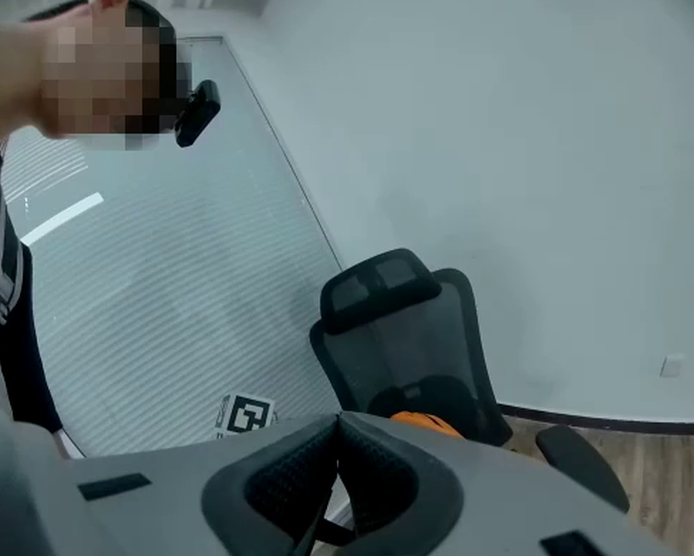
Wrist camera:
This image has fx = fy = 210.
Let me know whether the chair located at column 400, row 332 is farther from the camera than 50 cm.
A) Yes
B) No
A)
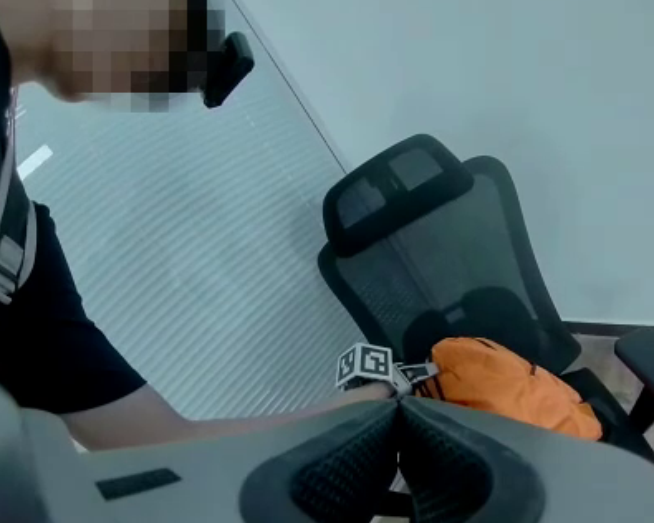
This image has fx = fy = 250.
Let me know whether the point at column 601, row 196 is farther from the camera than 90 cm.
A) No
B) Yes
A)
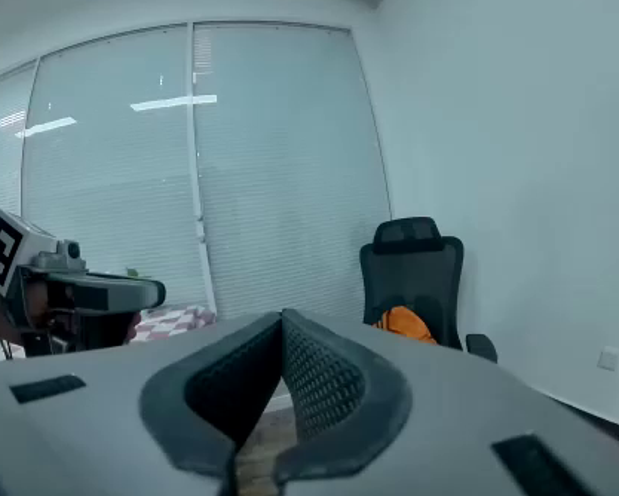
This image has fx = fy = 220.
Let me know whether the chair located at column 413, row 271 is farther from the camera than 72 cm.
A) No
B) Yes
B)
